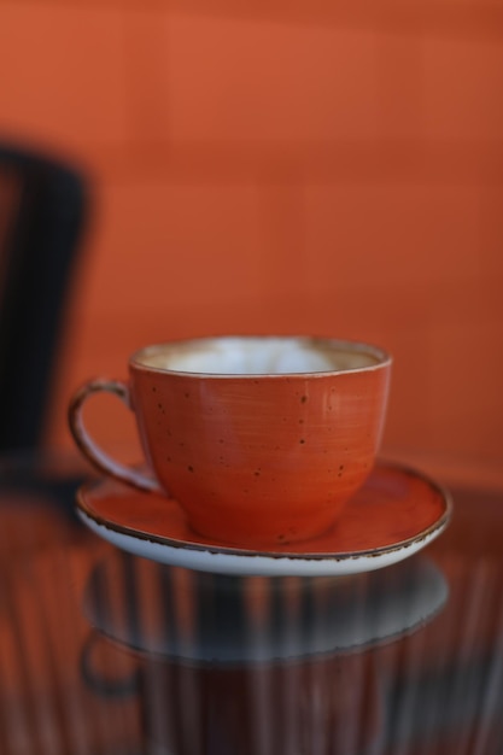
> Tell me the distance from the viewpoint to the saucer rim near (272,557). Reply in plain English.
The saucer rim near (272,557) has a depth from the camera of 52.4 centimetres.
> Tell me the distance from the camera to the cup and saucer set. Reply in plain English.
The camera sees the cup and saucer set at a depth of 55.3 centimetres.
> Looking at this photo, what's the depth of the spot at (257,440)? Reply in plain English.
The spot at (257,440) sits 55.0 centimetres from the camera.
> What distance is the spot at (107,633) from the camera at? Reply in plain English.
From the lens, the spot at (107,633) is about 57.9 centimetres away.
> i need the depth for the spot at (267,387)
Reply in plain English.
The camera sees the spot at (267,387) at a depth of 54.4 centimetres.
